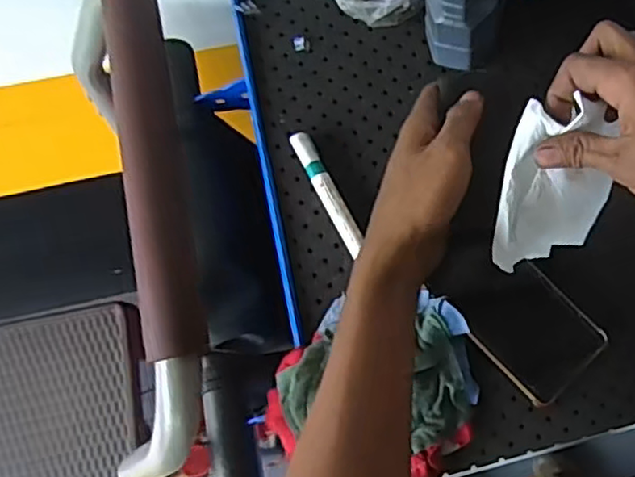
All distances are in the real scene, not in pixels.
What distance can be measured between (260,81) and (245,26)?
0.056 meters

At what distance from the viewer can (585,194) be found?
445mm

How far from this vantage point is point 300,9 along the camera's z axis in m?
0.615

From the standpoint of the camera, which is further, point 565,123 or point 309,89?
point 309,89

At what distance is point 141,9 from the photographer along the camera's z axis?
457mm

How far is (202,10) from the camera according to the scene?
2.307ft

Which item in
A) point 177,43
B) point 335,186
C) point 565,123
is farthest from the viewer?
point 177,43

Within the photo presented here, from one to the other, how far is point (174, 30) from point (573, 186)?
445 millimetres

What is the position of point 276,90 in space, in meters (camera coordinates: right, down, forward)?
(-0.030, -0.130, 0.596)

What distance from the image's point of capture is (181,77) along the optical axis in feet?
2.140

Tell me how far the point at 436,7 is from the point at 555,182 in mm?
174

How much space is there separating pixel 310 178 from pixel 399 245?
0.167 meters

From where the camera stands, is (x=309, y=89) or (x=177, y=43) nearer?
(x=309, y=89)

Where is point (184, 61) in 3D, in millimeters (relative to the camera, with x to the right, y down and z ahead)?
(-117, -168, 665)

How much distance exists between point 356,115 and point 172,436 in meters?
0.304

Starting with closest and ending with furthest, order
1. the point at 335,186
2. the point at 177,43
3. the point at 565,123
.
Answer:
1. the point at 565,123
2. the point at 335,186
3. the point at 177,43

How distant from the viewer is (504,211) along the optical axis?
425mm

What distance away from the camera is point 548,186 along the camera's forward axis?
0.428 m

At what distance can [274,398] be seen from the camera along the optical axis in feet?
1.705

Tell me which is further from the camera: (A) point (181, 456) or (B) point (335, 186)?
(B) point (335, 186)

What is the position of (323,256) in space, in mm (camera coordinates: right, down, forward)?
(9, 15, 549)

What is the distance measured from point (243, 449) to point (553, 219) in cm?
31.9

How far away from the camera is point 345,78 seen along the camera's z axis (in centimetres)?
58.9
